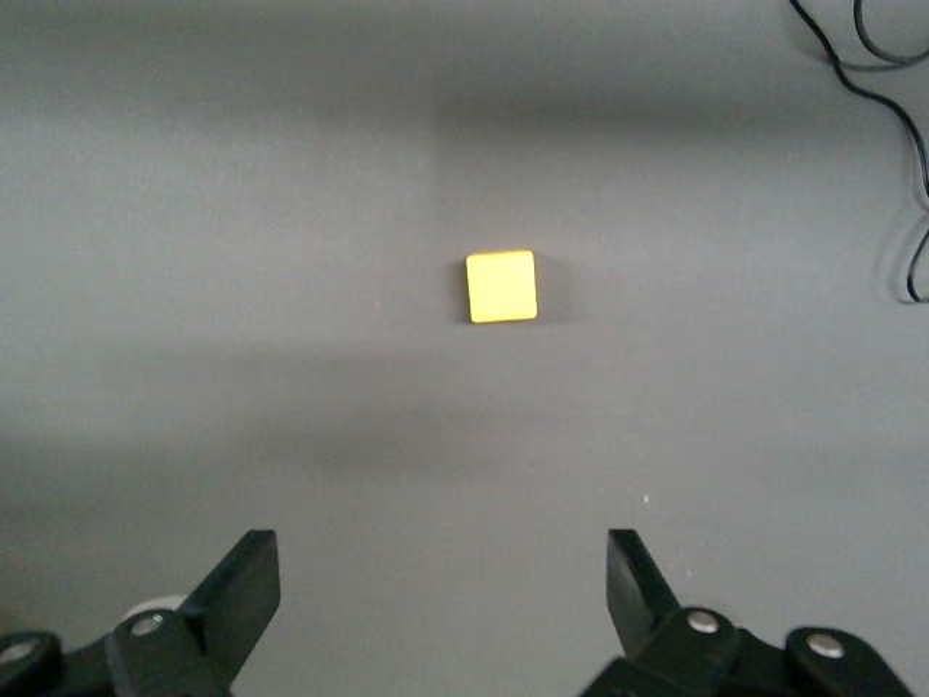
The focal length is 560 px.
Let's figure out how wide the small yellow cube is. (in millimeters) 49 mm
